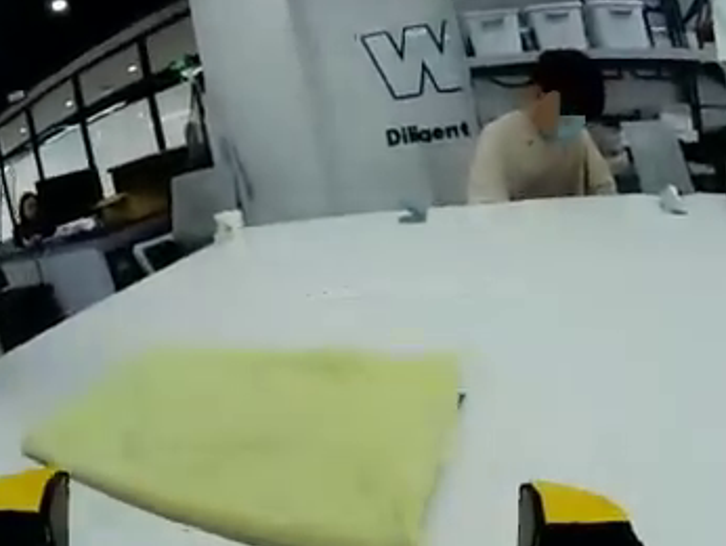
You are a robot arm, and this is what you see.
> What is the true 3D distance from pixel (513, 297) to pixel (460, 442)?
0.26 metres
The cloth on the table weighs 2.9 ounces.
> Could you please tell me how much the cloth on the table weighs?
The cloth weighs 2.9 ounces.
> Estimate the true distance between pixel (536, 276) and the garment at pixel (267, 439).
0.42 metres
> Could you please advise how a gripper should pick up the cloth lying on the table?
Pinch it gently near an edge or corner and lift slowly so that it doesn't bunch up or drag.
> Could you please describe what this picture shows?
A yellow cloth lies on a white table in front of two yellow and black gripper tips, with a person in a light top and a face mask seated on the far side and shelves with white bins behind.
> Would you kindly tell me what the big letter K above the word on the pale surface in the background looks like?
The big letter there is actually a W, drawn as a dark outline.
